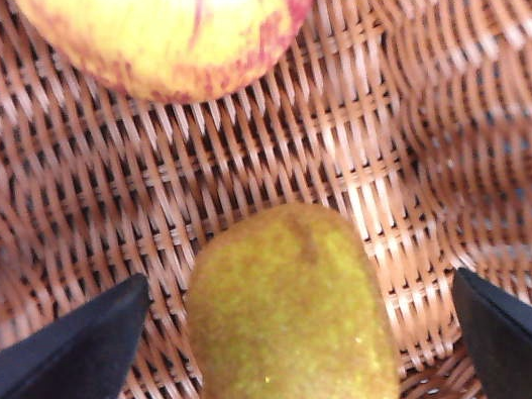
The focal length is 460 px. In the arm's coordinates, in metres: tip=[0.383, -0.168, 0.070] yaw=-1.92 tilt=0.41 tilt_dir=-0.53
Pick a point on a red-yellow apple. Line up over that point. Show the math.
Red-yellow apple: pixel (165, 1)
Where the gripper would land: (306, 283)
Offset right in the image ≈ -0.030 m
Offset up in the image ≈ 0.061 m
Image right, in the arm's axes = (cos(yaw), sin(yaw)) = (cos(-1.92), sin(-1.92)) = (-0.342, -0.940)
Image up, in the arm's axes = (-sin(yaw), cos(yaw)) = (0.940, -0.342)
Move = offset right × image right + offset up × image up = -0.030 × (-0.342, -0.940) + 0.061 × (0.940, -0.342) = (0.068, 0.007) m
Goal = tip + move = (0.383, -0.168) + (0.068, 0.007) = (0.451, -0.161) m
Length of the move = √(0.068² + 0.007²) = 0.068 m
Lined up before moving (within 0.02 m)? 0.068 ≥ 0.02, so no
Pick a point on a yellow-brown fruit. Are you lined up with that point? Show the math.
Yellow-brown fruit: pixel (293, 318)
Where the gripper would land: (306, 283)
Offset right in the image ≈ -0.004 m
Offset up in the image ≈ -0.006 m
Image right, in the arm's axes = (cos(yaw), sin(yaw)) = (cos(-1.92), sin(-1.92)) = (-0.342, -0.940)
Image up, in the arm's axes = (-sin(yaw), cos(yaw)) = (0.940, -0.342)
Move = offset right × image right + offset up × image up = -0.004 × (-0.342, -0.940) + (-0.006) × (0.940, -0.342) = (-0.004, 0.006) m
Goal = tip + move = (0.383, -0.168) + (-0.004, 0.006) = (0.379, -0.162) m
Length of the move = √((-0.004)² + 0.006²) = 0.007 m
Lined up (within 0.02 m)? 0.007 < 0.02, so yes
